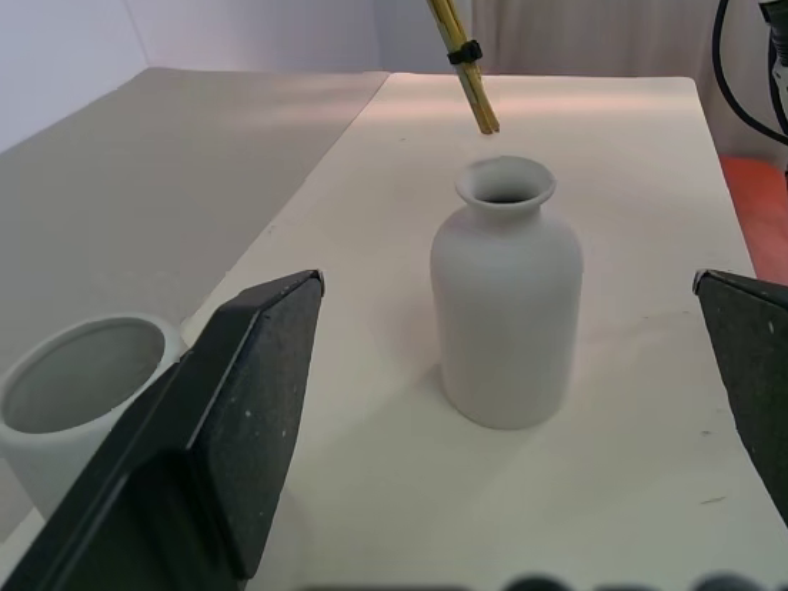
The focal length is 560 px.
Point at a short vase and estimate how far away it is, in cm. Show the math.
Pixel: (506, 293)
Opposite edges: (433, 292), (580, 292)
Span in pixels = 580 - 433 = 147 px
Physical span ~ 7.3 cm
Depth = focal length * physical span / span in pixels = 560 * 7.3 / 147 = 27.8 cm
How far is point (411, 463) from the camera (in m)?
0.30
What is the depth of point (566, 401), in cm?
32.0
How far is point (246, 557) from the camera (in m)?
0.07
